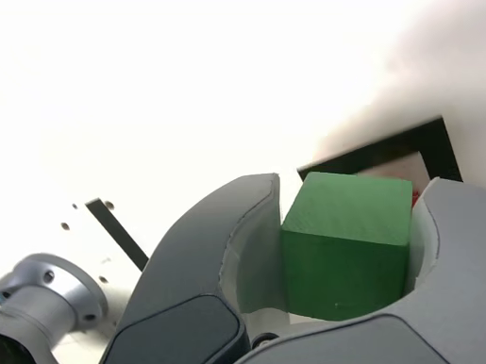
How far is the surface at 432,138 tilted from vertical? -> 89°
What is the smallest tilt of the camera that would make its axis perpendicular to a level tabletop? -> 34°
